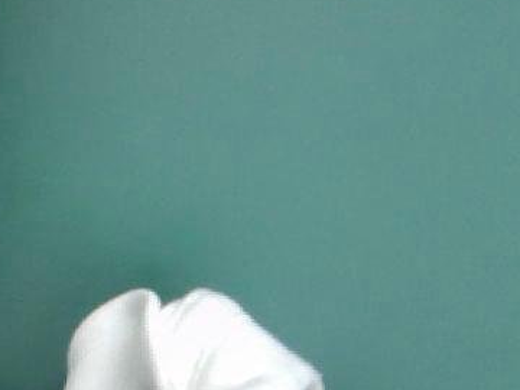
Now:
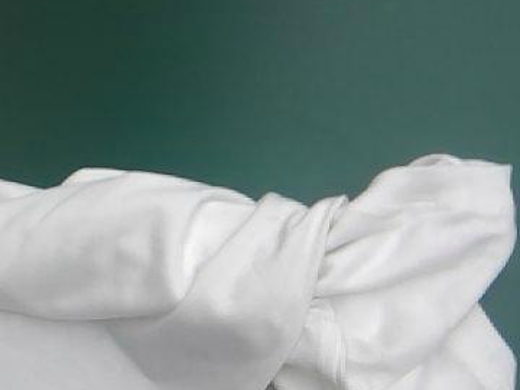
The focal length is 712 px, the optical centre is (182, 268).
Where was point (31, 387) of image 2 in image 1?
out of view
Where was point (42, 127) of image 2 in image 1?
out of view
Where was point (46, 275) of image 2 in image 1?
out of view
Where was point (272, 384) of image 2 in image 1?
out of view
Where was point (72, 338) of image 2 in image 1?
out of view
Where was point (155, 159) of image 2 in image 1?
out of view
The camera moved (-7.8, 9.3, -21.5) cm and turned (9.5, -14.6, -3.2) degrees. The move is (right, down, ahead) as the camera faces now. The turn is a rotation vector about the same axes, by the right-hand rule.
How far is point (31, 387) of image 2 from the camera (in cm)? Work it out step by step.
Match in image 1: out of view, so can't triangulate
Depth ≈ 40.1 cm
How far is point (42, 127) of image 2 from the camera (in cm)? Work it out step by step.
Match in image 1: out of view, so can't triangulate
Depth ≈ 43.9 cm
